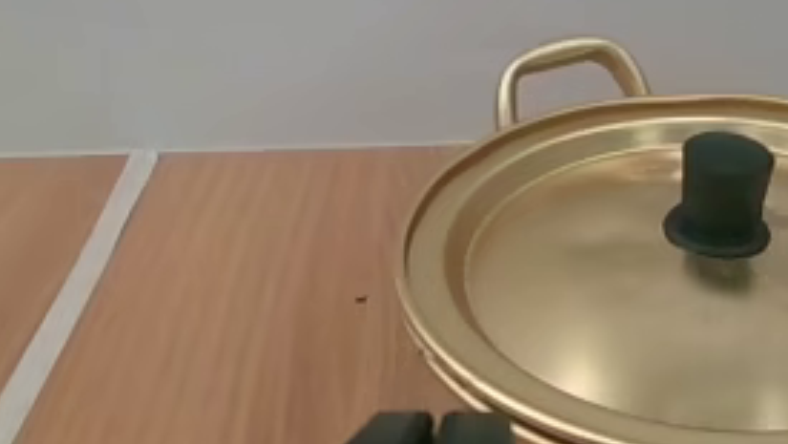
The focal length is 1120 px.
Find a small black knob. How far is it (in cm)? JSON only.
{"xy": [714, 222], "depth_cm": 28.1}
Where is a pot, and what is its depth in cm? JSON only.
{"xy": [757, 322], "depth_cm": 26.0}
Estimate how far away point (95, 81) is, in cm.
47.8
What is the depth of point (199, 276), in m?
0.412
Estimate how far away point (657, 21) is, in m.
0.480
